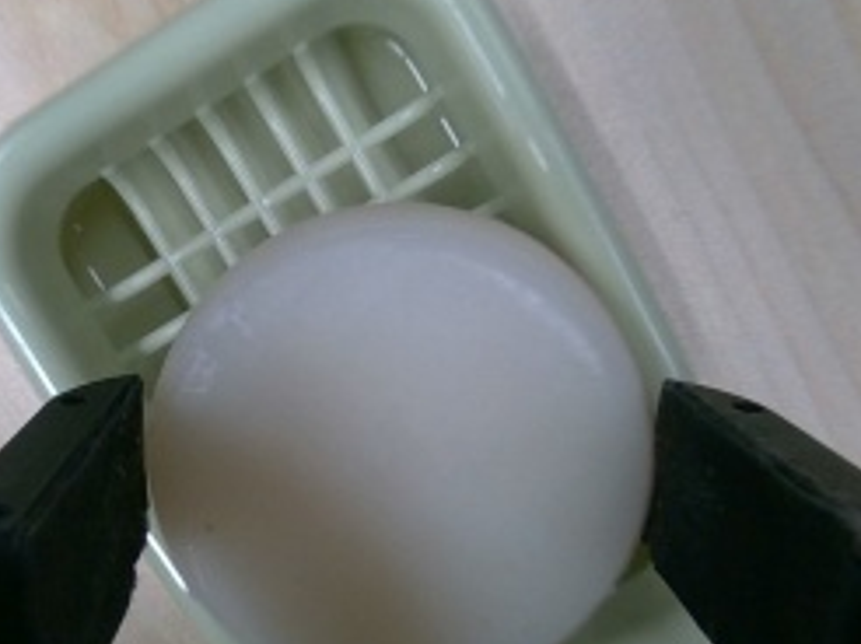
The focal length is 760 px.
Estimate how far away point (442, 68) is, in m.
0.11
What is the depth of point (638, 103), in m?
0.13
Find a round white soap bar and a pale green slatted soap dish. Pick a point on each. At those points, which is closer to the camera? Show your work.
Round white soap bar: pixel (400, 425), depth ≈ 7.5 cm
Pale green slatted soap dish: pixel (330, 96), depth ≈ 11.8 cm
Compare the depths: 7.5 < 11.8
Closer: round white soap bar
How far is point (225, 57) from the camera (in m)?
0.11
